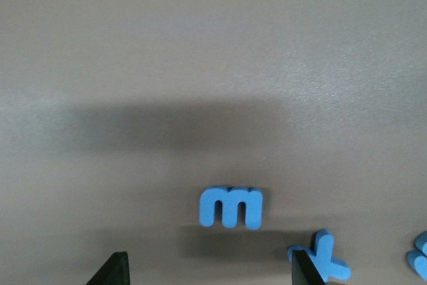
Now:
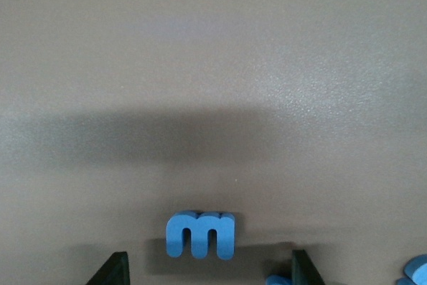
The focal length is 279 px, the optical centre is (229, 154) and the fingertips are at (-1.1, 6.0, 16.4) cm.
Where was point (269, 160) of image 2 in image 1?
[295, 140]
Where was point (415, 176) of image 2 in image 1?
out of view
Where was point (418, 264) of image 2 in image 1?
out of view
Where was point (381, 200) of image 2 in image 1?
[396, 179]
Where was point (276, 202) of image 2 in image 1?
[300, 178]
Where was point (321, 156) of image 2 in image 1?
[342, 137]
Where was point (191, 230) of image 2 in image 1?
[223, 202]
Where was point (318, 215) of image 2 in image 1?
[337, 192]
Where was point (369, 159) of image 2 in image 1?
[387, 140]
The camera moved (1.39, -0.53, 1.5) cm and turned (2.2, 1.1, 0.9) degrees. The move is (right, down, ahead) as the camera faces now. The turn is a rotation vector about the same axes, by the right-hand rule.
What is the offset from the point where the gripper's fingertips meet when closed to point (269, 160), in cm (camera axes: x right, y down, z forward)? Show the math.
Match in image 1: (295, 140)
Lens distortion: small
Without the rotation = (295, 140) rotated by (-2.2, -1.1, -0.9) degrees = (289, 150)
Parallax in x = 289 - 269 = 20 px
Pixels from centre = 289 - 229 = 60 px
Depth = (focal length × move right - pixels from centre × move ahead) / parallax = (279 × 1.39 - 60 × 1.5) / 20 = (387.81 - 90) / 20 = 297.81 / 20 = 14.9 cm
Right of the camera = (x - centre x) × depth / focal length = (269 - 229) × 14.9 / 279 = 2.1 cm
Down from the camera = (y - centre y) × depth / focal length = (160 - 154) × 14.9 / 279 = 0.3 cm
Offset = (right, down, depth) - fingertips = (2.1, 0.3, 14.9) - (-1.1, 6.0, 16.4) = (3.2, -5.7, -1.5) cm
If I closed now, would that point be between the fingertips? no
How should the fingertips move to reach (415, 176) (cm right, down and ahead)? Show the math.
Match in image 1: out of view, so can't triangulate
Depth by eye ≈ 14.4 cm
Right of the camera = (x - centre x) × depth / focal length = (415 - 229) × 14.4 / 279 = 9.6 cm
Down from the camera = (y - centre y) × depth / focal length = (176 - 154) × 14.4 / 279 = 1.1 cm
Offset = (right, down, depth) - fingertips = (9.6, 1.1, 14.4) - (-1.1, 6.0, 16.4) = (10.7, -4.9, -2.0) cm
If I closed now, would that point be between the fingertips? no
